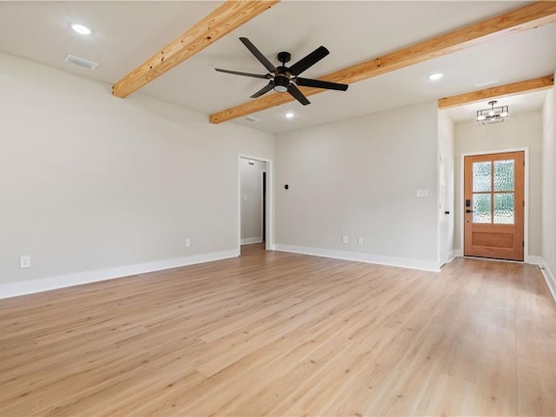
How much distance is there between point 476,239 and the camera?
19.2 feet

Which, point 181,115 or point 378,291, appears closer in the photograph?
point 378,291

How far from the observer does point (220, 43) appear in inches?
117

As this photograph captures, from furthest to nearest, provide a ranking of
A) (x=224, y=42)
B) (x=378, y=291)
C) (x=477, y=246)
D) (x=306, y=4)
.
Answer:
(x=477, y=246)
(x=378, y=291)
(x=224, y=42)
(x=306, y=4)

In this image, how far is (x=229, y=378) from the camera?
177cm

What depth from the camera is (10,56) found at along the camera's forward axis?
327 centimetres

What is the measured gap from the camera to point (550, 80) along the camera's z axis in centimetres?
370

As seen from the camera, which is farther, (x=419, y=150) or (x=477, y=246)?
(x=477, y=246)

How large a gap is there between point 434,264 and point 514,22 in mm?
3376

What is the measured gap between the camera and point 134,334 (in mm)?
2370

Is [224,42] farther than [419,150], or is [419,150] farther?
[419,150]

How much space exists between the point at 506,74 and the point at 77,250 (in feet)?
19.9

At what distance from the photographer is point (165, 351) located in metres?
2.09

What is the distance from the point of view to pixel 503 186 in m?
5.59

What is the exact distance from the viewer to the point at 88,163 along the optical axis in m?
3.90

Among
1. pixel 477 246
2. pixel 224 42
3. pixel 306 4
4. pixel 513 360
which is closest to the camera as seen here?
pixel 513 360

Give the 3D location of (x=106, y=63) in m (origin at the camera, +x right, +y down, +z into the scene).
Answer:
(-2.10, -1.77, 3.46)

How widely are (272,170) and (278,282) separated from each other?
348 cm

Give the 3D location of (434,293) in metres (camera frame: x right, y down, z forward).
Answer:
(1.93, 1.05, 3.52)

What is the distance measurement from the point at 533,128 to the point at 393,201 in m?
2.98

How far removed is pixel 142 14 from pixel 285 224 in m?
4.87

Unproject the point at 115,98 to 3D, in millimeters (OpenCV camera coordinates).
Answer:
(-2377, -1605, 4136)

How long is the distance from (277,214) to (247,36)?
14.5 feet
